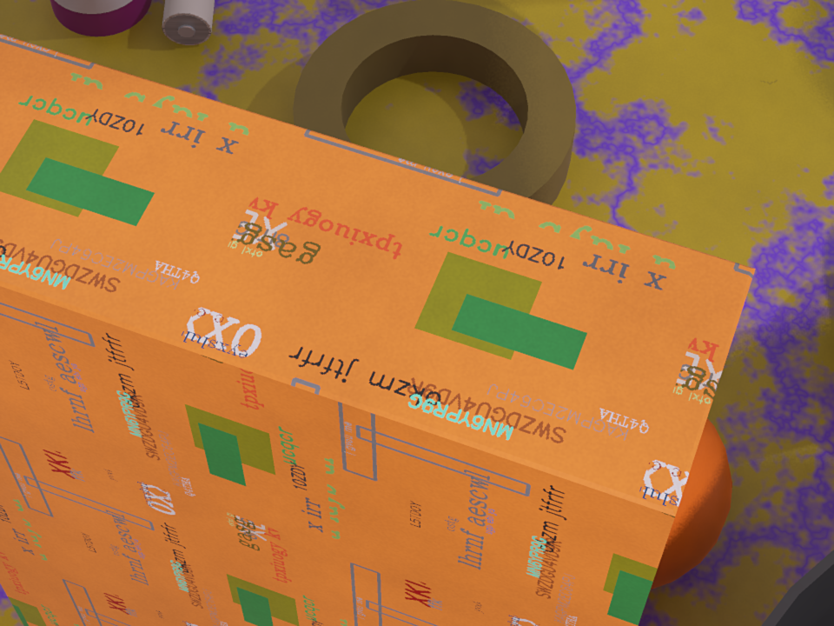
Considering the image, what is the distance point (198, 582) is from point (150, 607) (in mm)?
41

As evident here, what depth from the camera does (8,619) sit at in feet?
1.920

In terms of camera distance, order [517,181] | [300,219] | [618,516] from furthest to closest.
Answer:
[517,181], [300,219], [618,516]

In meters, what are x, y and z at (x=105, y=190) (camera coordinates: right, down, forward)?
(-0.065, -0.025, 0.346)

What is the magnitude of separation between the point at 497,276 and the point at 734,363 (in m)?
0.324

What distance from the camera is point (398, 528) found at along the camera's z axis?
0.363 m

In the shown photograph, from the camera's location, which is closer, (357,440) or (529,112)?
(357,440)

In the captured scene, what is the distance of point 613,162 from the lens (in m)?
0.689

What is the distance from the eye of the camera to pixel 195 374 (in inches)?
13.20

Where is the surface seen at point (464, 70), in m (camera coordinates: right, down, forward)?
(0.020, -0.103, 0.709)

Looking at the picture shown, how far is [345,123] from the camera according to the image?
69.5 cm

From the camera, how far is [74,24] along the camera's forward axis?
71.8 centimetres

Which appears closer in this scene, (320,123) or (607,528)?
(607,528)

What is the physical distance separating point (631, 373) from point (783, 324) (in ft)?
1.117

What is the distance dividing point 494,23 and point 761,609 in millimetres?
266

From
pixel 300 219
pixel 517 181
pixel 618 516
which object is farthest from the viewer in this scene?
pixel 517 181

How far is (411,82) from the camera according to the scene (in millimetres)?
710

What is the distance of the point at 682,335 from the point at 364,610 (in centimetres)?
12.9

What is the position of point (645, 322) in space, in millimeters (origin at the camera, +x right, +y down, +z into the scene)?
(46, 2, 330)

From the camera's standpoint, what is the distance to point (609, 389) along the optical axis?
1.057 feet

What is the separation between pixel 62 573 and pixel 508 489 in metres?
0.204

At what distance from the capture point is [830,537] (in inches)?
23.74
